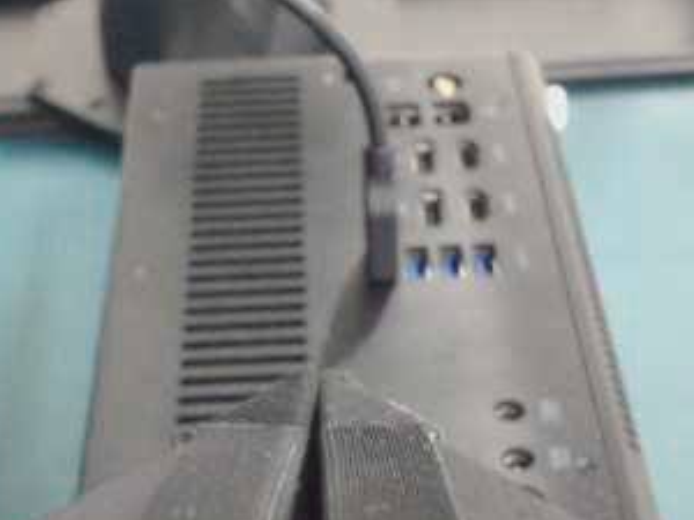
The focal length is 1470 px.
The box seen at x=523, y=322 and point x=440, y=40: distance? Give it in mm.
Roughly 542 millimetres.
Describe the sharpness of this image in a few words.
Blurry and low resolution.
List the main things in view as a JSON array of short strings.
["grey device panel with vent slots and ports", "dark cable with a connector", "gripper fingers", "light blue-green surface"]
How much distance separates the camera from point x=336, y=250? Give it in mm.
Roughly 354 millimetres.
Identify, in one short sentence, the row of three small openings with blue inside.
They look like blue USB ports.
